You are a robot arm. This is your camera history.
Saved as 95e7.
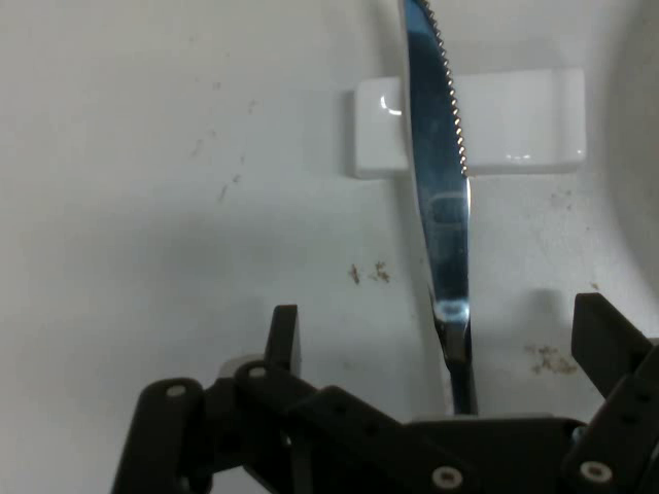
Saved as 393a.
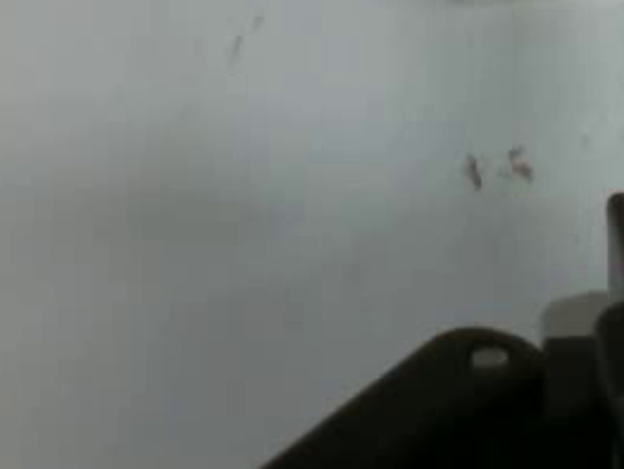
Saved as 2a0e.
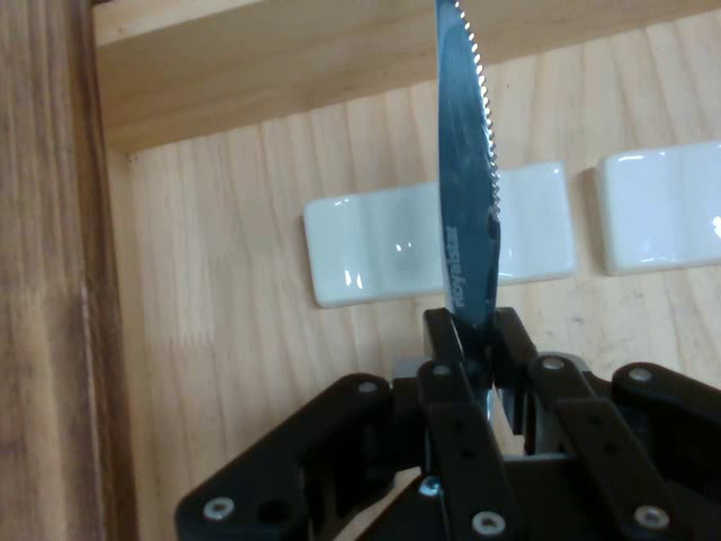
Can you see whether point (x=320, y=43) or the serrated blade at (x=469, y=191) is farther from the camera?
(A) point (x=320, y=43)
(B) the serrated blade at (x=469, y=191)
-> (A)
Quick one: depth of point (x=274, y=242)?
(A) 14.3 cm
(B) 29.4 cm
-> (B)
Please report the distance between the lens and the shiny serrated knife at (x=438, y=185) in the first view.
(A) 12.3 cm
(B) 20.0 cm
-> (B)
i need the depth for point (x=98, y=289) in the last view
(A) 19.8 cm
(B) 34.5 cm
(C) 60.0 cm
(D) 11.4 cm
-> (A)
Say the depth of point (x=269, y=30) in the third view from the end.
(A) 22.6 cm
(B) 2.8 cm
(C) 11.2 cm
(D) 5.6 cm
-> (A)
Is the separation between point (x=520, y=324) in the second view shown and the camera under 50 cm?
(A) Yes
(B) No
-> (A)
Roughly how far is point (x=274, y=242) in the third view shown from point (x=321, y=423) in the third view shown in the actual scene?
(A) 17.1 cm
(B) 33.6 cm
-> (A)
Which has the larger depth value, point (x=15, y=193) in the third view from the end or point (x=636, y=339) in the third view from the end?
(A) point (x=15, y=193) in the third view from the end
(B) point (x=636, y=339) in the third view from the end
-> (A)
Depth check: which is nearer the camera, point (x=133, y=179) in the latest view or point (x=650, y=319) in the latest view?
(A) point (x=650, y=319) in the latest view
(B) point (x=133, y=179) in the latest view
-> (A)
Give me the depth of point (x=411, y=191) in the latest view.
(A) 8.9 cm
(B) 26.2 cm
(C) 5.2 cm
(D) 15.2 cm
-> (B)
